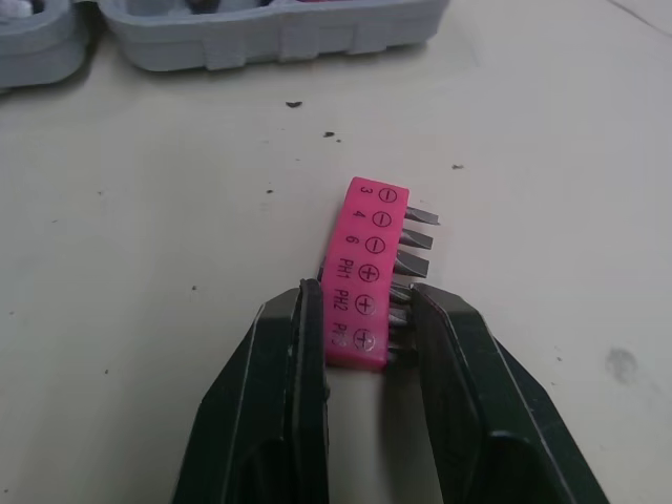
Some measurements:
Determine whether the bit holder near 368,247 or the spot at pixel 399,19 is closer to the camera. -> the bit holder near 368,247
depth from camera for the spot at pixel 28,32
(Unit: cm) -> 11.1 cm
Between the spot at pixel 281,126 and the spot at pixel 99,482, which is at greater depth? -> the spot at pixel 281,126
At what distance from the camera does the spot at pixel 450,327 appear? (Unit: cm) -> 7.3 cm
Could you estimate how far the spot at pixel 37,99 is from the camera? (Unit: cm) -> 13.2 cm
What depth would a depth sensor at the camera report for the spot at pixel 227,279? (Unit: cm) -> 10.5 cm
